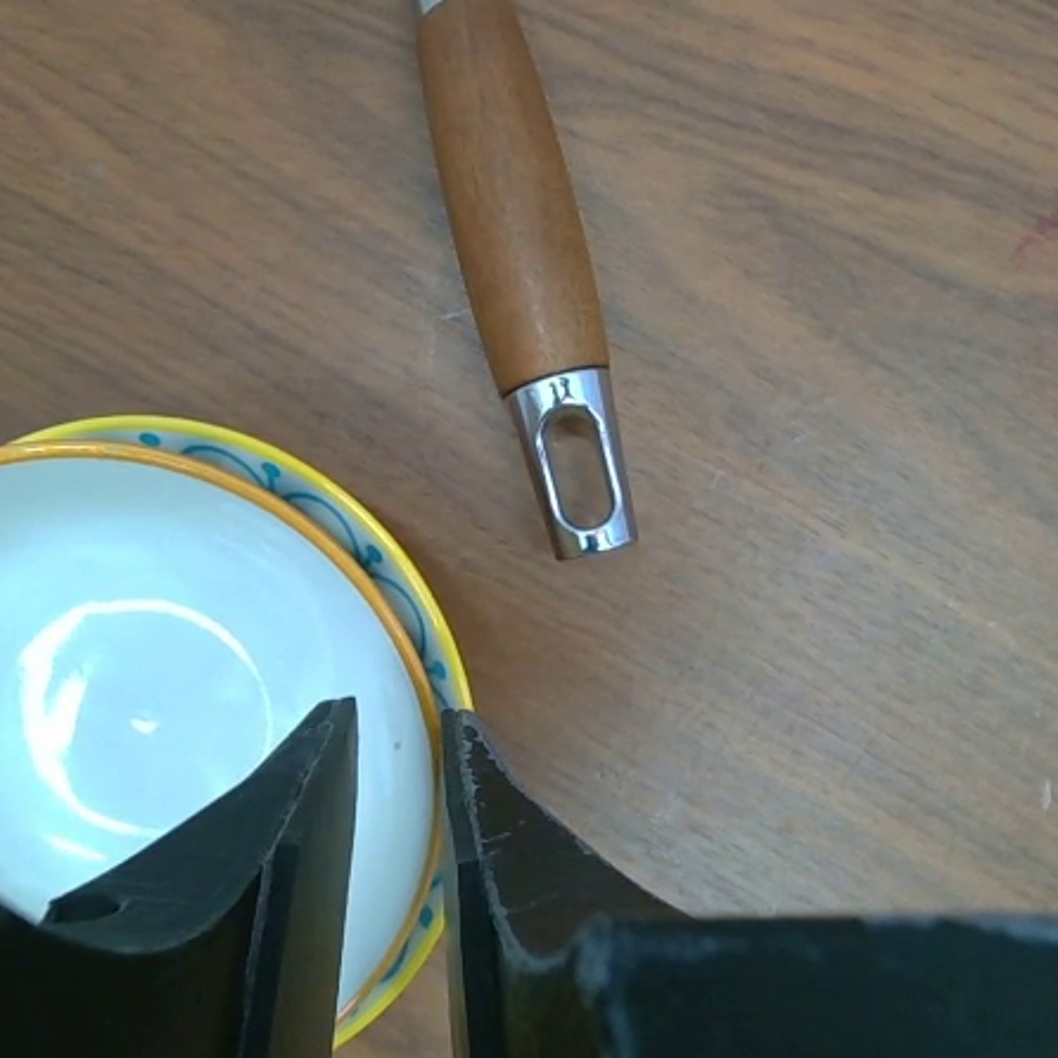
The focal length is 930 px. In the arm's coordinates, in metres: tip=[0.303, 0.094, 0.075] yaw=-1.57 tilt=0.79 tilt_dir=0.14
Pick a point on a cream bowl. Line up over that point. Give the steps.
Cream bowl: at (29, 658)
Spot straight below the gripper: (403, 720)
Offset right in the picture ≈ -0.071 m
Offset up in the picture ≈ 0.007 m
Picture right, in the arm's axes = (cos(yaw), sin(yaw)) = (cos(-1.57), sin(-1.57)) = (0.001, -1.000)
Picture up, in the arm's axes = (-sin(yaw), cos(yaw)) = (1.000, 0.001)
Move = offset right × picture right + offset up × picture up = -0.071 × (0.001, -1.000) + 0.007 × (1.000, 0.001) = (0.007, 0.071) m
Goal = tip + move = (0.303, 0.094) + (0.007, 0.071) = (0.310, 0.165) m
Distance to move = √(0.007² + 0.071²) = 0.071 m
Lined up to begin with (within 0.02 m)? 0.071 ≥ 0.02, so no
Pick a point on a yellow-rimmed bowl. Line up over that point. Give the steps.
Yellow-rimmed bowl: at (233, 451)
Spot straight below the gripper: (403, 720)
Offset right in the picture ≈ -0.029 m
Offset up in the picture ≈ 0.044 m
Picture right, in the arm's axes = (cos(yaw), sin(yaw)) = (cos(-1.57), sin(-1.57)) = (0.001, -1.000)
Picture up, in the arm's axes = (-sin(yaw), cos(yaw)) = (1.000, 0.001)
Move = offset right × picture right + offset up × picture up = -0.029 × (0.001, -1.000) + 0.044 × (1.000, 0.001) = (0.044, 0.029) m
Goal = tip + move = (0.303, 0.094) + (0.044, 0.029) = (0.347, 0.123) m
Distance to move = √(0.044² + 0.029²) = 0.053 m
Lined up to begin with (within 0.02 m)? 0.053 ≥ 0.02, so no
